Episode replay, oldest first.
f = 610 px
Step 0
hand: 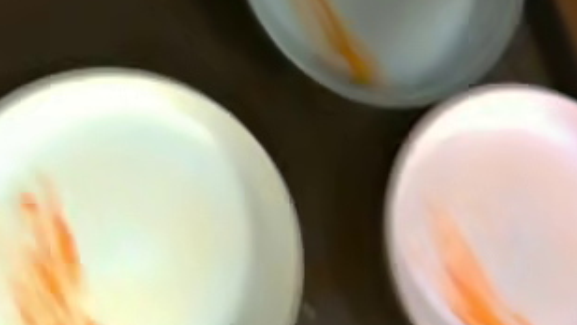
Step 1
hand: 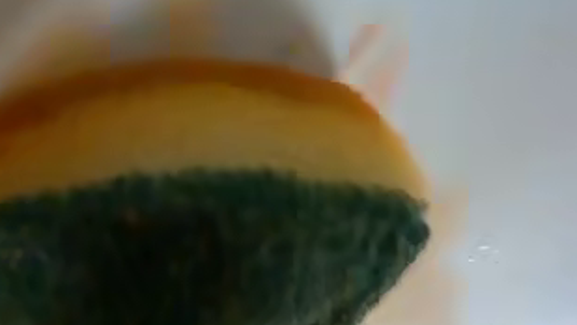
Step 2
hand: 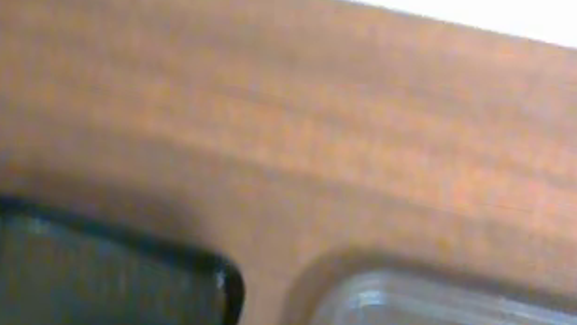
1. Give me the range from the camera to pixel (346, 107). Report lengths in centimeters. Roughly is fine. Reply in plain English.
It's 45 cm away.
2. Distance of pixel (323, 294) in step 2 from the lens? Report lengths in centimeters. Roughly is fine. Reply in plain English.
I'd say 40 cm.
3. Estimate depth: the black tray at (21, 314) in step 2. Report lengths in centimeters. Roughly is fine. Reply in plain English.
I'd say 37 cm.
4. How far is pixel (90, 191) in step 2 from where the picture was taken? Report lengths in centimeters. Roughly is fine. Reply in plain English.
I'd say 41 cm.
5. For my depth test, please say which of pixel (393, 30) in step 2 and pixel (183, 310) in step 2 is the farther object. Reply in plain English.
I think pixel (393, 30) in step 2.
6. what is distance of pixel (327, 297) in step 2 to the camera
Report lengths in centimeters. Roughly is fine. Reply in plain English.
It's about 40 cm away.
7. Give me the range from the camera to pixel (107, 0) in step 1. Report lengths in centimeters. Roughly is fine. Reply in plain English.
Estimated at 8 cm.
